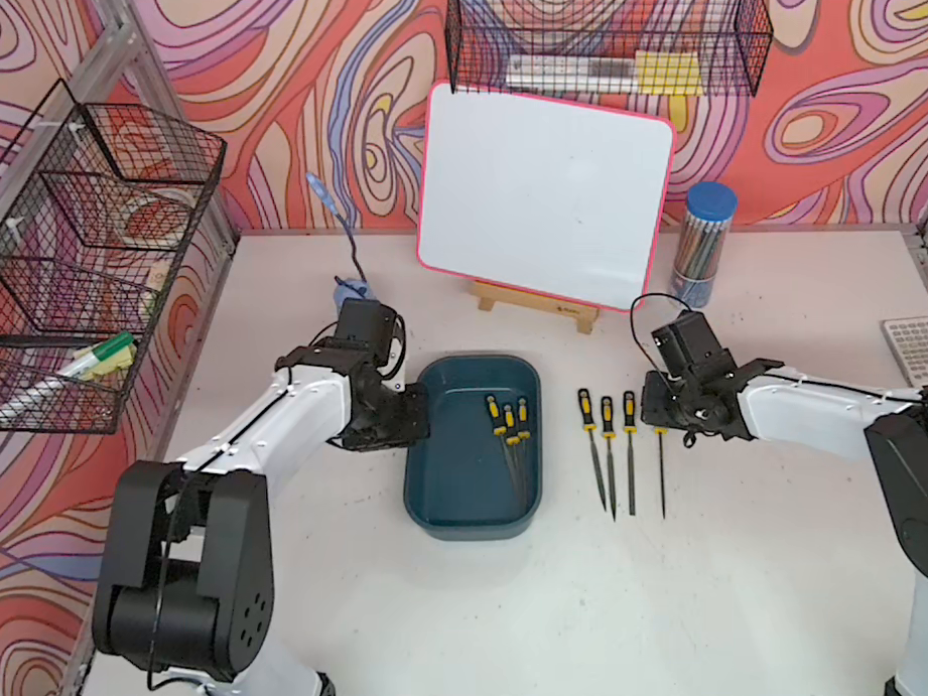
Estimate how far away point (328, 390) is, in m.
0.626
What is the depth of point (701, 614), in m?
0.847
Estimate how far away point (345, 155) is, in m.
1.145
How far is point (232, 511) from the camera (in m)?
0.462
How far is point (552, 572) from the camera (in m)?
0.879
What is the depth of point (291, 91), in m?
1.065
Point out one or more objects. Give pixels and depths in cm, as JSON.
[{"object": "file tool one", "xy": [590, 426], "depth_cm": 99.0}, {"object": "file tool two", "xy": [608, 412], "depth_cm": 99.9}, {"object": "file tool three", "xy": [628, 398], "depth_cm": 101.2}, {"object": "file tool five", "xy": [521, 405], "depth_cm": 100.1}, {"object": "teal plastic storage box", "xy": [462, 481], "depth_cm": 92.2}, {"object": "yellow box in basket", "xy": [684, 67], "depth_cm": 92.0}]
